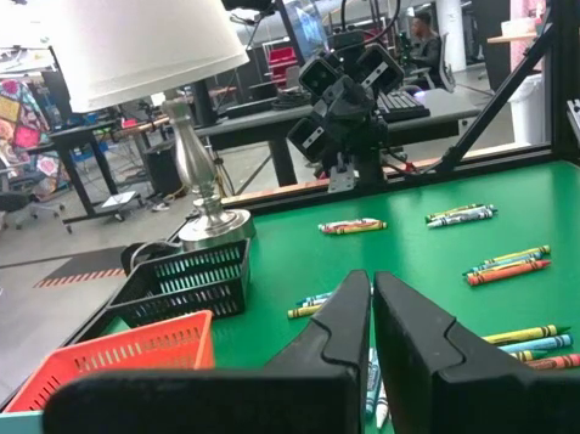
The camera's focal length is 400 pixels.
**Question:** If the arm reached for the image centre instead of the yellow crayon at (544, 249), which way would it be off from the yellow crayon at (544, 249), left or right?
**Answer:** Left

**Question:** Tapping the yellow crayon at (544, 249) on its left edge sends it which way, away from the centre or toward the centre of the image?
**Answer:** Away from the centre

